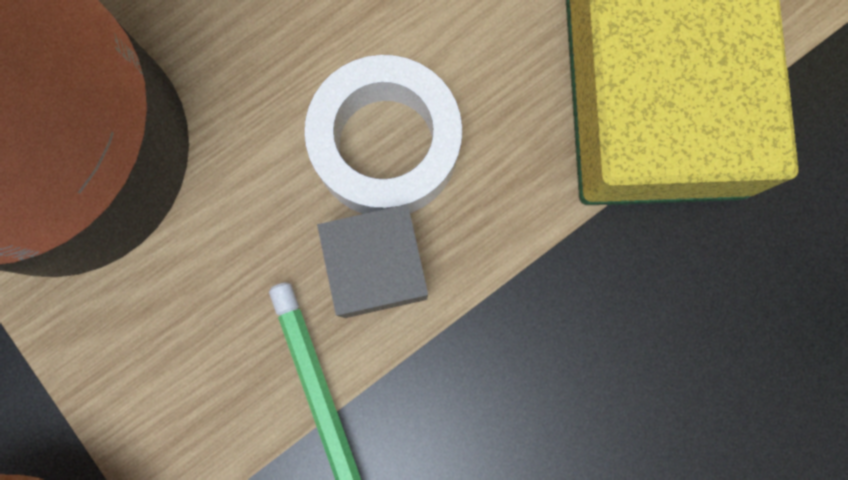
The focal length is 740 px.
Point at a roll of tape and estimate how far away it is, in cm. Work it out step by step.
Location: (370, 89)
Edges: (305, 135), (461, 132)
Apparent size = √((461 - 305)² + (135 - 132)²) = 156 px
Physical size ≈ 4.9 cm
Distance = focal length · physical size / apparent size = 740 · 4.9 / 156 = 23.2 cm
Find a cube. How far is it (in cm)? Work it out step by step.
Location: (372, 262)
Edges: (361, 214), (382, 309)
Apparent size = √((382 - 361)² + (309 - 214)²) = 97 px
Physical size ≈ 2.9 cm
Distance = focal length · physical size / apparent size = 740 · 2.9 / 97 = 22.1 cm
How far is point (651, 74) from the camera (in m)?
0.219
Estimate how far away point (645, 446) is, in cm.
24.1
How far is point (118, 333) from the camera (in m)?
0.243
